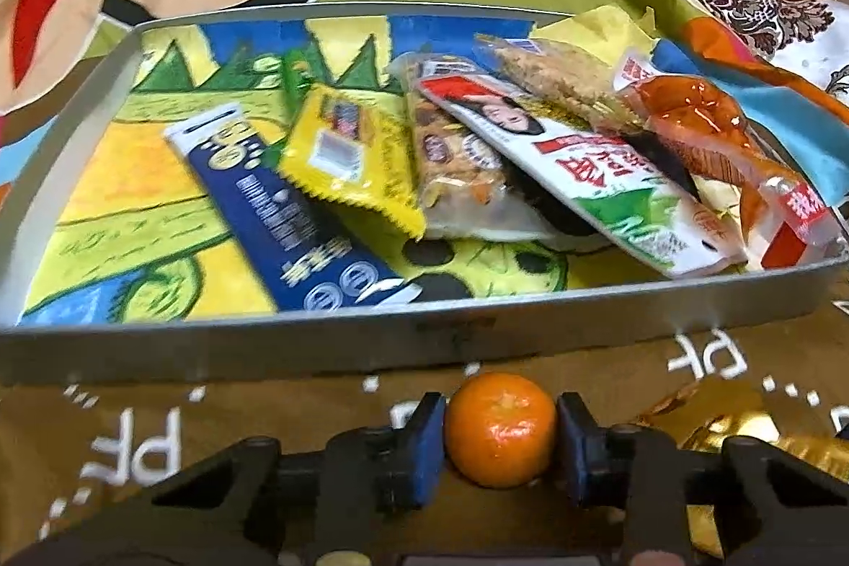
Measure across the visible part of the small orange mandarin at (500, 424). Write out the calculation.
Real size ~ 3.3 cm
Edge pixels: (496, 490), (504, 372)
Size in pixels = sqrt((504 - 496)**2 + (490 - 372)**2) = 118 px
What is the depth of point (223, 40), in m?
0.288
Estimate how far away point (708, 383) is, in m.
0.172
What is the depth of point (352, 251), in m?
0.193
